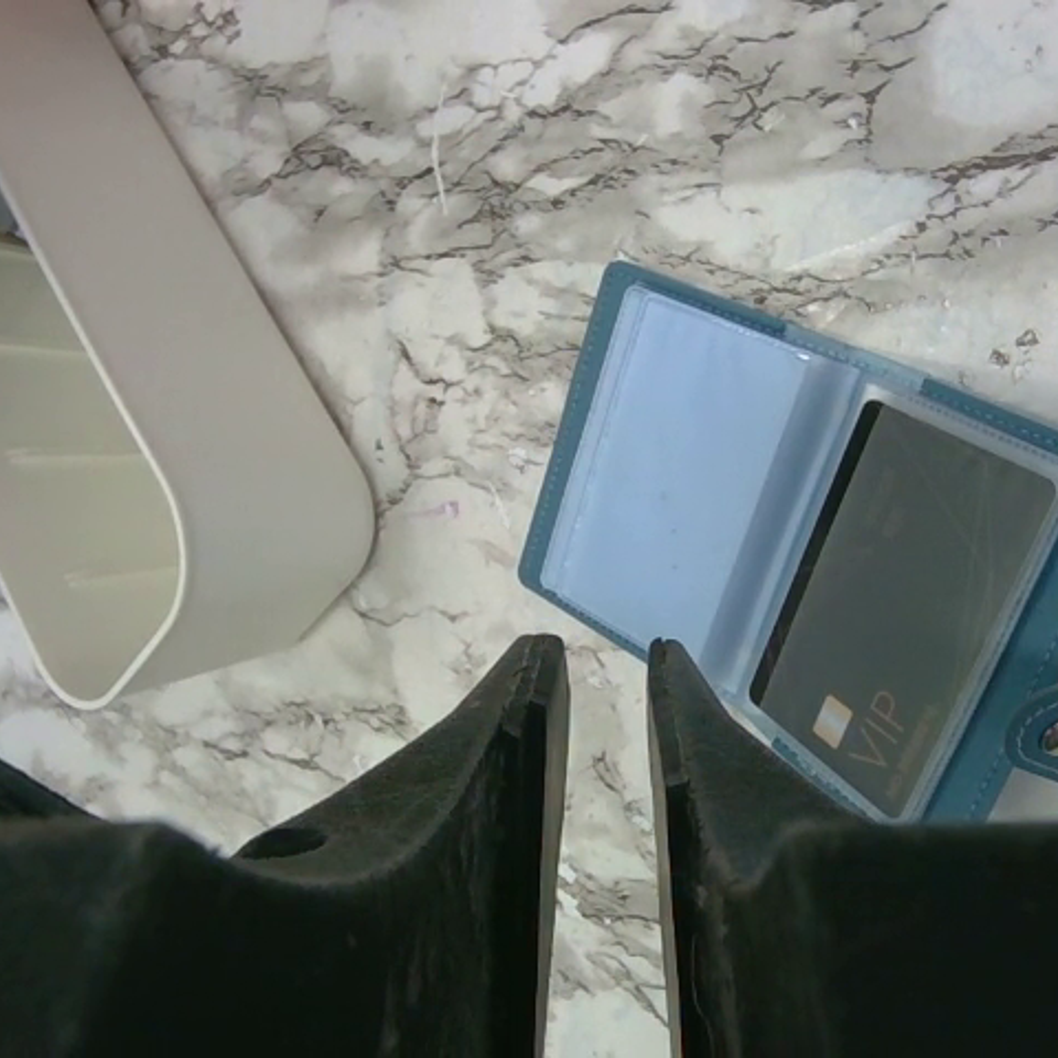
Depth to the card holder, please. Measure in mm. Tell me briefly.
Approximately 252 mm.
So how far is the dark grey credit card at x=915, y=567 from the card holder at x=719, y=413? Measure in mm. Tell me briefly.
~66 mm
Width of the dark grey credit card please. Measure in mm. Tell me briefly.
Approximately 51 mm.
What's the depth to the dark grey credit card? Measure in mm. Answer in a sentence.
It's 220 mm away.
